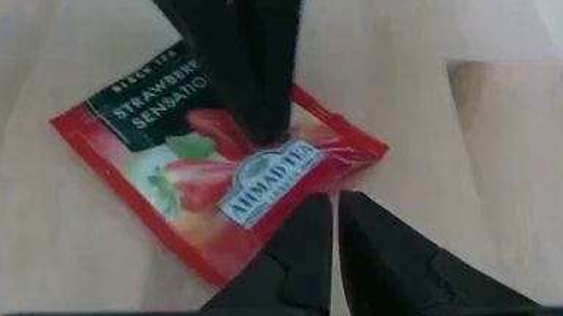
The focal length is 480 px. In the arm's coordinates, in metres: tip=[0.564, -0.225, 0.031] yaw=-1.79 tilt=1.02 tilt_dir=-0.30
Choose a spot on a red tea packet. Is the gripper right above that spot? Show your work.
Red tea packet: at (215, 189)
Spot straight below the gripper: (310, 250)
Gap right in the picture: about -0.028 m
Gap up in the picture: about 0.015 m
Picture right, in the arm's axes = (cos(yaw), sin(yaw)) = (cos(-1.79), sin(-1.79)) = (-0.217, -0.976)
Picture up, in the arm's axes = (-sin(yaw), cos(yaw)) = (0.976, -0.217)
Move = gap right * picture right + gap up * picture up = -0.028 * (-0.217, -0.976) + 0.015 * (0.976, -0.217) = (0.021, 0.024) m
Goal = tip + move = (0.564, -0.225) + (0.021, 0.024) = (0.585, -0.201) m
Distance to move = sqrt(0.021^2 + 0.024^2) = 0.032 m
Lined up (within 0.02 m)? 0.032 >= 0.02, so no
